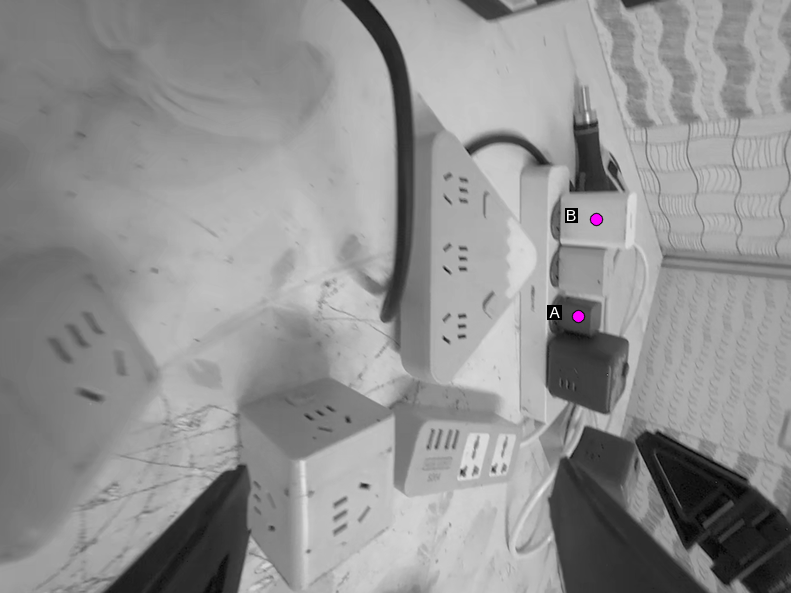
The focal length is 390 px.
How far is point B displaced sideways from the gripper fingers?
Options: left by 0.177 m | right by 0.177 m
right by 0.177 m
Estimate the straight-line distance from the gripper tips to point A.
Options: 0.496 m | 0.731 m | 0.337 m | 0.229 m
0.337 m
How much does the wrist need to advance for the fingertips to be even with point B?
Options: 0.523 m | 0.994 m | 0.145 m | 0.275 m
0.275 m
